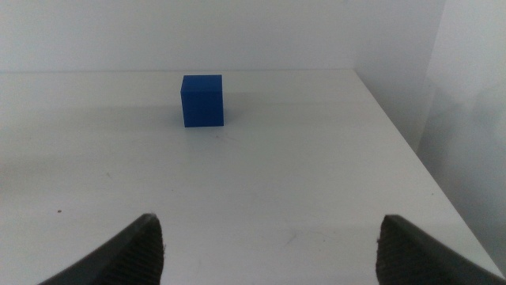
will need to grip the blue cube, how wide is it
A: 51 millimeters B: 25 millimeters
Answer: A
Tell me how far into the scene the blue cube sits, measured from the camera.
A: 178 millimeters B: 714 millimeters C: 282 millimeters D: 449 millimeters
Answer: D
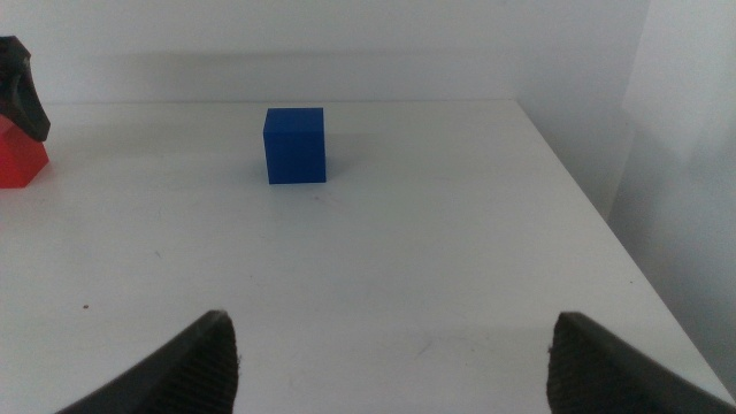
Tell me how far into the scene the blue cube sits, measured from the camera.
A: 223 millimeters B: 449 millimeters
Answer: B
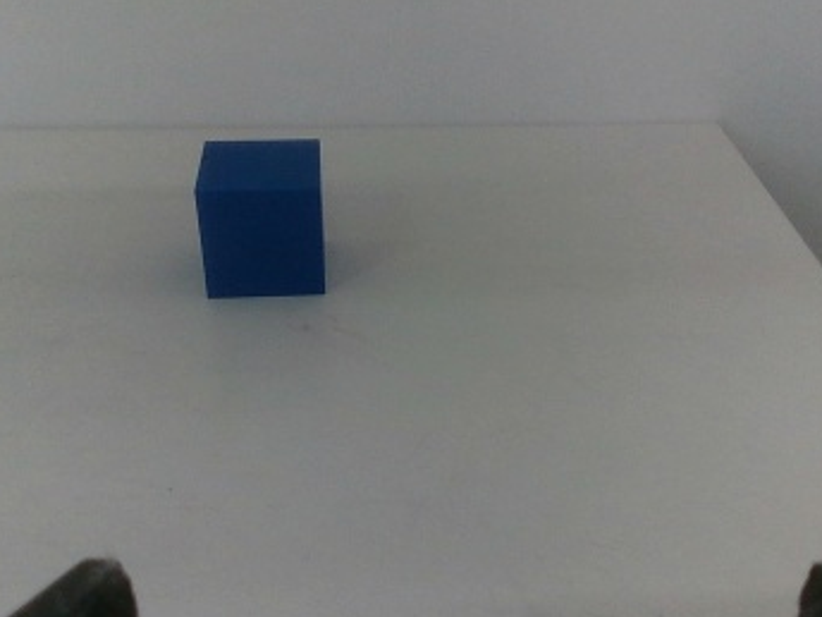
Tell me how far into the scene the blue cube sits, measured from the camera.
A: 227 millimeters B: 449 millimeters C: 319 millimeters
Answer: B
